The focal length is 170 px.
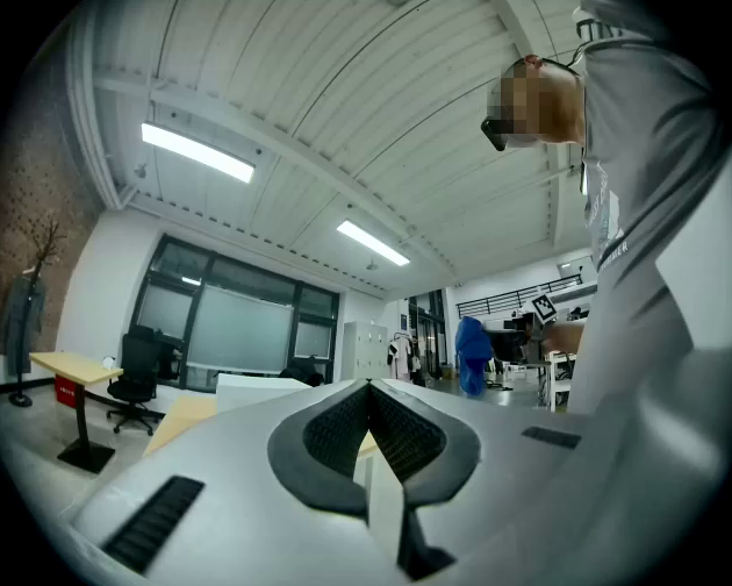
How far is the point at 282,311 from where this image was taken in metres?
3.232

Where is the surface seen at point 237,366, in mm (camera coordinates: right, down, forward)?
(-2129, 1221, 2420)

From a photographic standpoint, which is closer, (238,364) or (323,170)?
(323,170)

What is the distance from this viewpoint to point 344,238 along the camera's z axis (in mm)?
2757

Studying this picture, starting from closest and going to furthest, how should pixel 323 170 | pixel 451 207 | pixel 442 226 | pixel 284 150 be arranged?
pixel 284 150, pixel 323 170, pixel 451 207, pixel 442 226

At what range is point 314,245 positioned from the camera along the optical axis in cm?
295.8

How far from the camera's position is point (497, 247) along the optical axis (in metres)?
2.618

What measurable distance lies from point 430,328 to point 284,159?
22.737ft

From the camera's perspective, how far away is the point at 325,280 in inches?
141.93

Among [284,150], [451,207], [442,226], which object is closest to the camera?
[284,150]

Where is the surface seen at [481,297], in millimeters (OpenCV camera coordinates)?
(5661, 199, 7690)

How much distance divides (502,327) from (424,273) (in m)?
3.653

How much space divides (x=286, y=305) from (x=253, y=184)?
2.292 metres

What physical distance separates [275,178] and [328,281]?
7.441 ft

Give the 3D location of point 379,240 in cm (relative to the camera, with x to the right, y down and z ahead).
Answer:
(16.7, -66.5, 214.6)

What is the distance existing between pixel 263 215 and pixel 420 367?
485.1 centimetres

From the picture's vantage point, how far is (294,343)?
3.140 meters

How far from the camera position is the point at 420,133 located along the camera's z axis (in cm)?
119.6

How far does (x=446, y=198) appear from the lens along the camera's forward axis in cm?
186.3

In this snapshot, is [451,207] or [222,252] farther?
[222,252]

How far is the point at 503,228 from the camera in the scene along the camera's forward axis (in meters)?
2.177

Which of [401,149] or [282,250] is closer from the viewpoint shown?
[401,149]

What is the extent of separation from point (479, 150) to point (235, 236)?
3.491 metres
